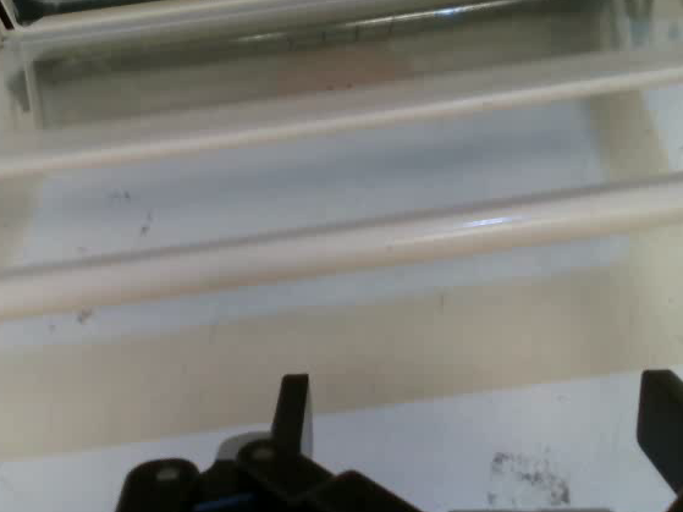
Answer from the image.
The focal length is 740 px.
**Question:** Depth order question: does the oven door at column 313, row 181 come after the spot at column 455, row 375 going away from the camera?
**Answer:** yes

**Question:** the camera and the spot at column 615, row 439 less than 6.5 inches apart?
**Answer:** no

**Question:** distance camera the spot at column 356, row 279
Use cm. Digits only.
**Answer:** 38.9

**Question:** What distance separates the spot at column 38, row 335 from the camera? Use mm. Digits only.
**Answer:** 382

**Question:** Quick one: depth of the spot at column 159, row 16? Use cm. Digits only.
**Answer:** 45.8

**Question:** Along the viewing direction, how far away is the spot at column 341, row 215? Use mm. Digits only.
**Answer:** 415

